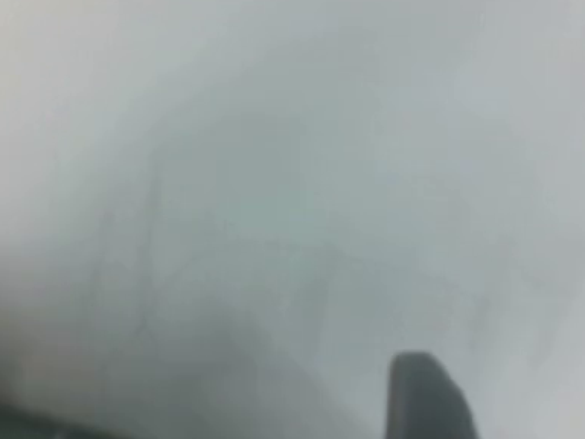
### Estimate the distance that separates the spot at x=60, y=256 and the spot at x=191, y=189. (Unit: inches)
2.9

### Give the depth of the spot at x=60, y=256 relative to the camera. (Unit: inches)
15.9

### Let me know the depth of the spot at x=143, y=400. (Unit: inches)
17.5

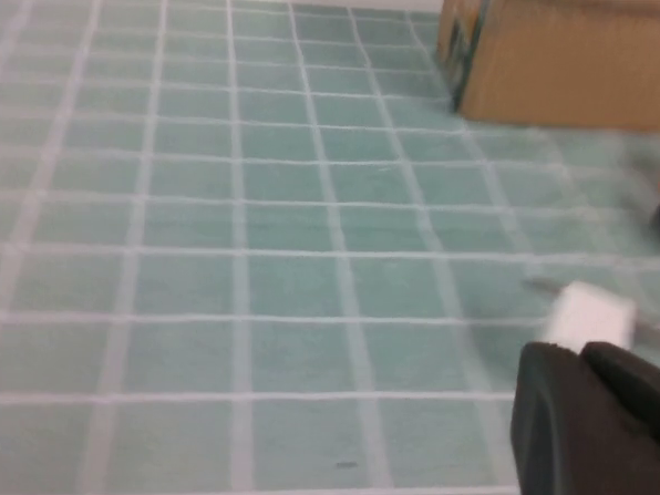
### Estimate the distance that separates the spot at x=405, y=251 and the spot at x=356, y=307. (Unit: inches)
2.0

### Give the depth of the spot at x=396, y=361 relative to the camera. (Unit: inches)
11.0

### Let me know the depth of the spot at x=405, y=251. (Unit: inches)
13.2

